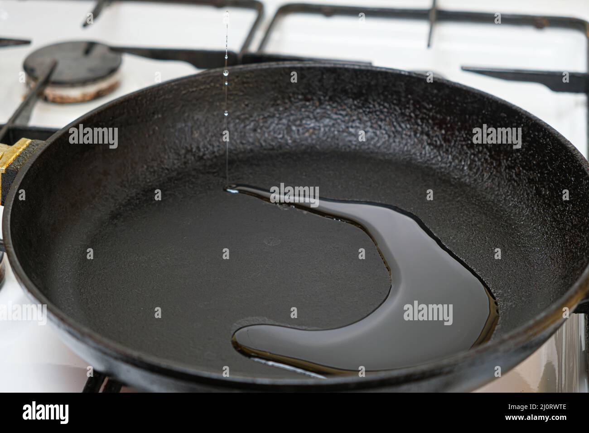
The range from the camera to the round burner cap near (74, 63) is 80.3 centimetres.
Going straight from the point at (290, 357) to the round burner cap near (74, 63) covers 32.8 centimetres.
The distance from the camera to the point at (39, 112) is 78.2 centimetres.
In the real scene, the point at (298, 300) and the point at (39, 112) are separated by 27.3 centimetres, point to point.
